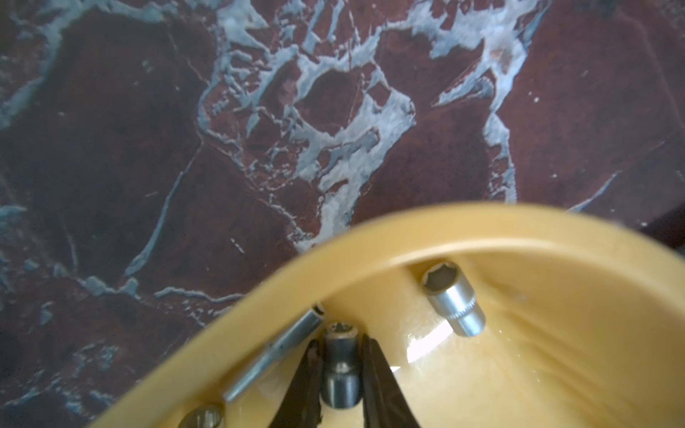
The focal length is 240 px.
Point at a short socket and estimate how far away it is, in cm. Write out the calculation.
Pixel: (455, 303)
Edge pixels: (437, 312), (473, 289)
Apparent size = sqrt((473 - 437)**2 + (312 - 289)**2) = 43 px
Physical size ~ 1.5 cm
Depth = focal length * physical size / apparent size = 240 * 1.5 / 43 = 8.4 cm
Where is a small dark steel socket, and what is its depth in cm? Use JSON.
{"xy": [340, 371], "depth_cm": 8.4}
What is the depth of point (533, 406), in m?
0.099
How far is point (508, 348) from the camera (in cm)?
9.5
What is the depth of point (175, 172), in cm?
9.5
